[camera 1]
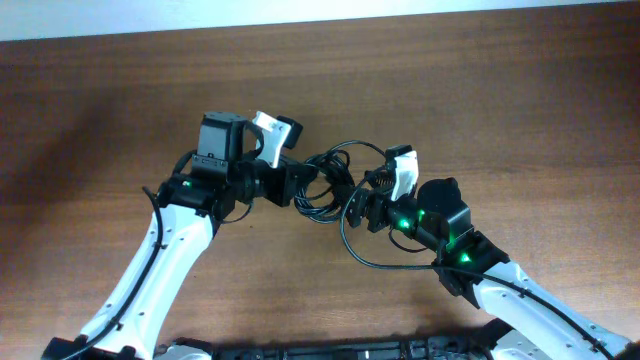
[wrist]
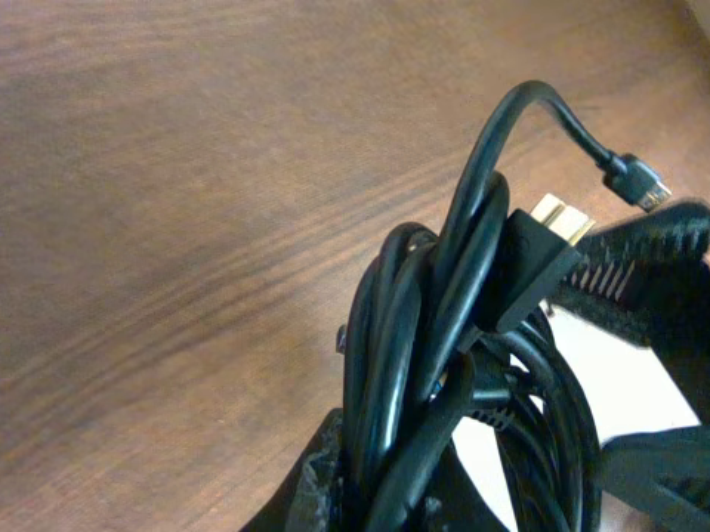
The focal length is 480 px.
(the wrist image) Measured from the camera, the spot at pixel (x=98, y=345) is 0.238 meters away.
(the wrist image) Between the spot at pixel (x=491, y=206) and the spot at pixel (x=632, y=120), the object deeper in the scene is the spot at pixel (x=632, y=120).
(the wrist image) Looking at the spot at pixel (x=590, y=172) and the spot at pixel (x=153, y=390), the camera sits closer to the spot at pixel (x=153, y=390).
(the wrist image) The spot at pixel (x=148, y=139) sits 0.276 meters from the camera.
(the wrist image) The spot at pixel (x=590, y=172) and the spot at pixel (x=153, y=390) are 0.420 meters apart.
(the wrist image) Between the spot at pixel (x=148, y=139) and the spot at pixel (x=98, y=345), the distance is 0.115 meters.
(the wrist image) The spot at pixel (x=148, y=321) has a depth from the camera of 0.250 meters.
